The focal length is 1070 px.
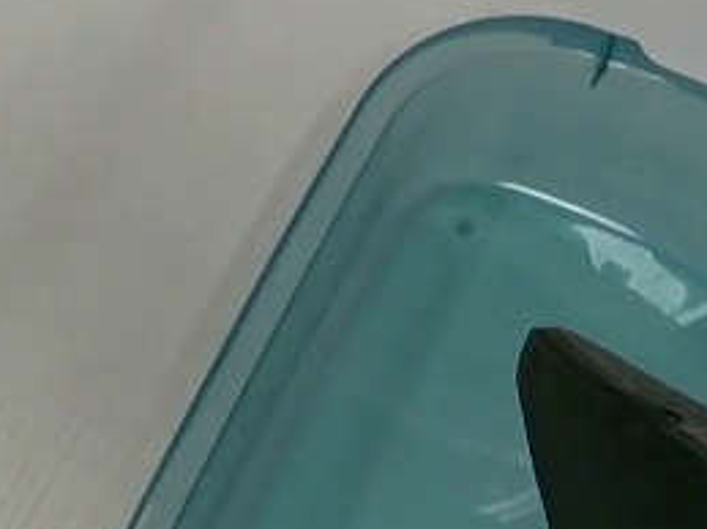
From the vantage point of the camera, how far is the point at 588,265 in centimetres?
48.1

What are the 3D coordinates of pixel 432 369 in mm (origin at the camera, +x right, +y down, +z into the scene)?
(32, 44, 458)

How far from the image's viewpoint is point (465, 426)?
17.85 inches

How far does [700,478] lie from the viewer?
100mm

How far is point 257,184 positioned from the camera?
18.56 inches

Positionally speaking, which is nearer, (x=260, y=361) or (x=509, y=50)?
(x=260, y=361)

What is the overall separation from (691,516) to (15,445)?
0.365 m

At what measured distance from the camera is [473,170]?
477mm

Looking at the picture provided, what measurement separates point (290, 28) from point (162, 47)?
0.199ft

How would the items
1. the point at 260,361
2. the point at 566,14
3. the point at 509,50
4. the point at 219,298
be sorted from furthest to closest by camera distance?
the point at 566,14 → the point at 219,298 → the point at 509,50 → the point at 260,361

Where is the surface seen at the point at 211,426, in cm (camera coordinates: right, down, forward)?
(-4.8, 5.4, 35.9)

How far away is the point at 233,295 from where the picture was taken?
45.6 centimetres

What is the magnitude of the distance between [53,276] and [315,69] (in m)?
0.152

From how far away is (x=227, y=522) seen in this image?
0.423 m

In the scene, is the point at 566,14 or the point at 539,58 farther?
the point at 566,14

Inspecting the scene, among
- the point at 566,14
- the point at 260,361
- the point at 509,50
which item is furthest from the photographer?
the point at 566,14

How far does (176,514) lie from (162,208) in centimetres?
15.6

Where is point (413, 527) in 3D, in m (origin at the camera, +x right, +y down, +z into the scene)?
(0.023, 0.105, 0.438)

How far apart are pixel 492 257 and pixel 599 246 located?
48mm

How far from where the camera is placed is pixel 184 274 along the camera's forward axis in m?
0.455

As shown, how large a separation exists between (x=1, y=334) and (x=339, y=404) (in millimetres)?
144

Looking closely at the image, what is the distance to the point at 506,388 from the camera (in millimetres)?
461
